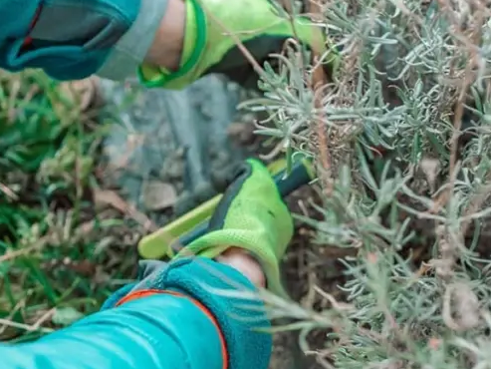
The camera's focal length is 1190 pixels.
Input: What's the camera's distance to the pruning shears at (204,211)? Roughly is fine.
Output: 96 cm
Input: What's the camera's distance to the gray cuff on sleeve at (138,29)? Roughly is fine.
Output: 93 cm
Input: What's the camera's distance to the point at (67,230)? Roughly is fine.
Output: 100 cm
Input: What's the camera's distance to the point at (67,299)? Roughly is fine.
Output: 99 cm
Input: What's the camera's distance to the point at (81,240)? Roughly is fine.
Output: 101 cm
